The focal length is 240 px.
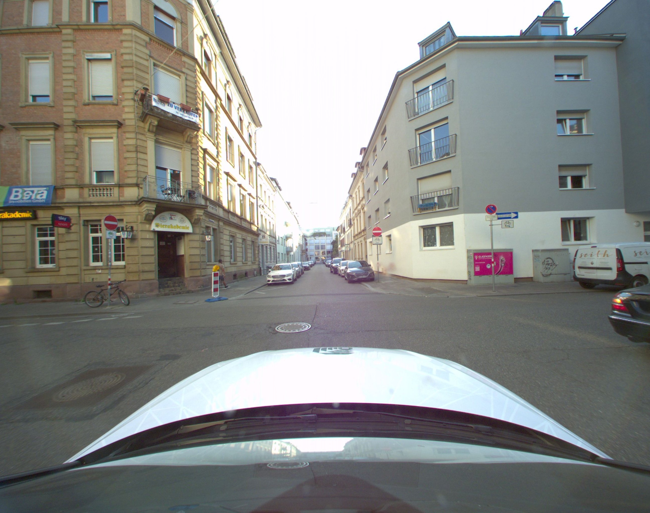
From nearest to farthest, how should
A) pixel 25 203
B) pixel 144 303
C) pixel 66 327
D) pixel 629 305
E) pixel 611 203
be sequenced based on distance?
pixel 629 305 → pixel 66 327 → pixel 144 303 → pixel 25 203 → pixel 611 203

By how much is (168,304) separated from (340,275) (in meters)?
15.7

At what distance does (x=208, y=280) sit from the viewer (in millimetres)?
13857

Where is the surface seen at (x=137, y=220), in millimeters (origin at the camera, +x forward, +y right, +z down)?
(11300, -8913, -1608)

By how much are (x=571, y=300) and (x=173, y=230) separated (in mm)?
16233

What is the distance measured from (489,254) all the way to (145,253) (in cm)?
1614

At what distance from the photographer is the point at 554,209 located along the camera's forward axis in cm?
1201

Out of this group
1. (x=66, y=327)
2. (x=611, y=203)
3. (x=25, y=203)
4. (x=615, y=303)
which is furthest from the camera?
(x=611, y=203)

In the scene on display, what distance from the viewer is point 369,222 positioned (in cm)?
2563

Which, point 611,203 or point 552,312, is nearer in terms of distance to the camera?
point 552,312

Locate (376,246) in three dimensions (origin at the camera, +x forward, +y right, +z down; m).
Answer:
(22.18, 4.30, -0.74)

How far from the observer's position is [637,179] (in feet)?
38.2

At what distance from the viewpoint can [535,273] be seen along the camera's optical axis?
1188 cm

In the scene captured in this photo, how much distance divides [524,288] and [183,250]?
16402 millimetres

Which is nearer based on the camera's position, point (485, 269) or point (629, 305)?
point (629, 305)

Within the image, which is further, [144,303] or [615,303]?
[144,303]

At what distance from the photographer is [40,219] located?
11256 mm

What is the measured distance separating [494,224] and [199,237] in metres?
15.2

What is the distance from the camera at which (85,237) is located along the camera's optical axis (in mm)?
11364

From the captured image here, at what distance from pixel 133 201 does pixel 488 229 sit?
16.8 meters

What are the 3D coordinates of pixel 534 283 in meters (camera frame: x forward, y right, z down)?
(11.22, 9.46, 1.30)

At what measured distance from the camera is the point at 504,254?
1142 centimetres

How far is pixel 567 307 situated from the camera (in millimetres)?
6360
